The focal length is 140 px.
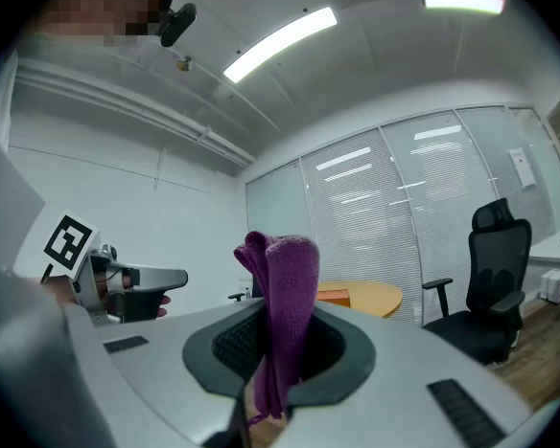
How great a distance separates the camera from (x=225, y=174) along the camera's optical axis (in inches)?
103.45

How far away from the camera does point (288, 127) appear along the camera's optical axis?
225.4cm

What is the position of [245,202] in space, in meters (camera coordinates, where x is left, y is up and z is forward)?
(0.633, 0.391, 2.582)

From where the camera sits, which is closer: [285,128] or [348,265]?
[348,265]

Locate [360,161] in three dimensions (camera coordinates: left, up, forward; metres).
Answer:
(-0.961, 0.770, 1.542)

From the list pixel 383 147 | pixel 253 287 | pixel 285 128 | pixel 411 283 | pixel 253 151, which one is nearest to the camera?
pixel 411 283

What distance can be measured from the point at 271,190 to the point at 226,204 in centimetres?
85.5

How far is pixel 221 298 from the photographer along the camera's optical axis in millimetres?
1989

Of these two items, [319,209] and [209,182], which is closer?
[319,209]

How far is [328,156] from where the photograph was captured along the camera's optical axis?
1.788m

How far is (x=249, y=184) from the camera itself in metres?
2.589

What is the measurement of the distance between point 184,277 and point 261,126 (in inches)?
127.52

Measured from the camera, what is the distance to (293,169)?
6.877 feet

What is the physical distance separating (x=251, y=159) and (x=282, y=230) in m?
1.495

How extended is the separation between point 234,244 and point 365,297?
6.904ft

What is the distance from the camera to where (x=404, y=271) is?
114.6 centimetres

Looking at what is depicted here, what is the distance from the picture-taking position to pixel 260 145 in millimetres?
2575

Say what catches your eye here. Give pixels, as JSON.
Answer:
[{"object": "purple cloth", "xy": [286, 294]}]
